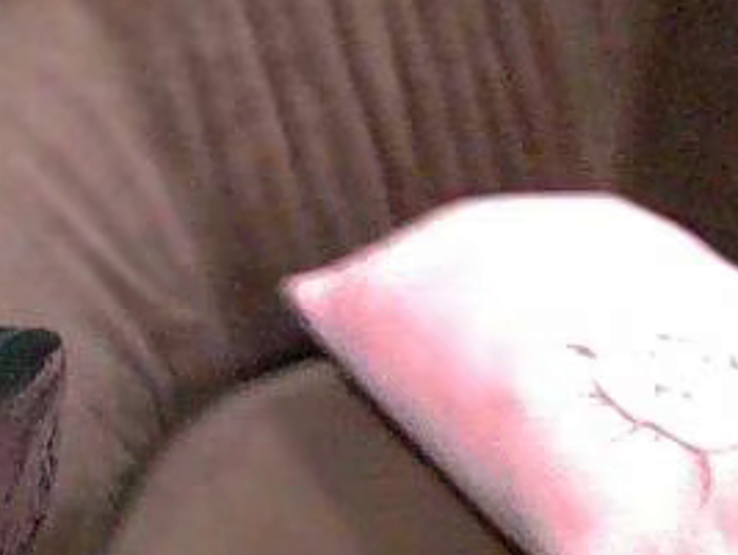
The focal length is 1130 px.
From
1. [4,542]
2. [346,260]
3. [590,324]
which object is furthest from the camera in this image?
[346,260]

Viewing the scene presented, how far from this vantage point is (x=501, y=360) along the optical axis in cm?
57.6

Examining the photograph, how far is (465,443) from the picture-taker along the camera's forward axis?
0.582 metres

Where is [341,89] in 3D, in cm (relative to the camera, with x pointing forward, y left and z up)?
(79.1, 2.0, 13.1)

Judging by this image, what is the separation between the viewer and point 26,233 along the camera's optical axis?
2.133ft

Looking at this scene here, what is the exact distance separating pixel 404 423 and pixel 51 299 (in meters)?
0.219

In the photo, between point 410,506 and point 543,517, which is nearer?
point 543,517

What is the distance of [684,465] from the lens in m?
0.491

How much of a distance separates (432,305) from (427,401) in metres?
0.058

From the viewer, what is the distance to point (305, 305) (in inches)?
29.73

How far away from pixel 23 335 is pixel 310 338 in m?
0.721

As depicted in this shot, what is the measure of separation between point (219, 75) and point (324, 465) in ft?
0.886

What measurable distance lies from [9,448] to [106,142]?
0.653 meters

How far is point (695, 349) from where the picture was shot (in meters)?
0.544

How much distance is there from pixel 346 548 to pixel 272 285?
221 mm

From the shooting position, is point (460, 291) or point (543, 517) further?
point (460, 291)

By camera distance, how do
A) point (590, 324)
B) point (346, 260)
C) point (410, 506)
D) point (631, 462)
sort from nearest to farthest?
point (631, 462) → point (590, 324) → point (410, 506) → point (346, 260)

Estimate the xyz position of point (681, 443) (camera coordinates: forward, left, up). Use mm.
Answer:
(498, -136, -73)

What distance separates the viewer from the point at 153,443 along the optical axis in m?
0.747

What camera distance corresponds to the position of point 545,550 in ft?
1.659

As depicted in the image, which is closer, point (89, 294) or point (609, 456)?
point (609, 456)

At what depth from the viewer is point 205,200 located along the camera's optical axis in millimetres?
762

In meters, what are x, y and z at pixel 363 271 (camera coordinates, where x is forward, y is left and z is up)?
(0.720, 0.004, 0.003)
